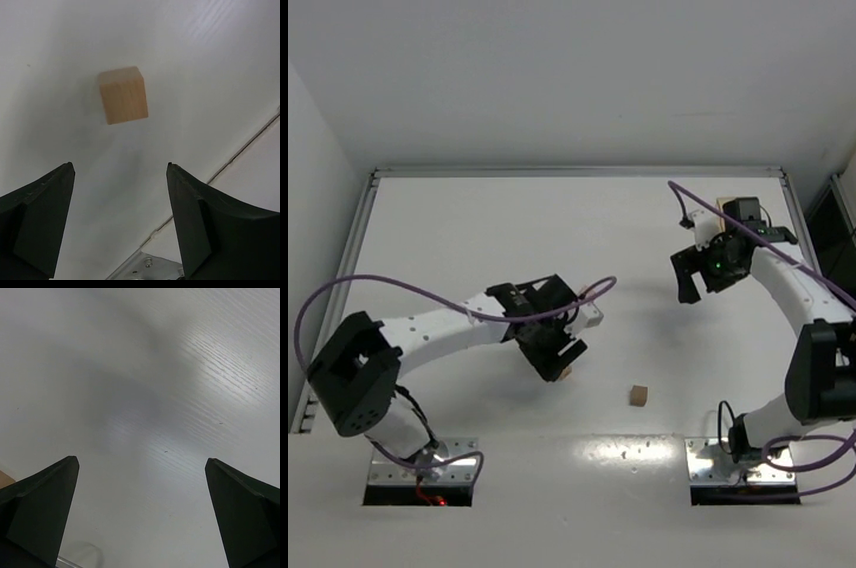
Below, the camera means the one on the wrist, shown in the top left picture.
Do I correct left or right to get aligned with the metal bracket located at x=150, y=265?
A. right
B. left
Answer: A
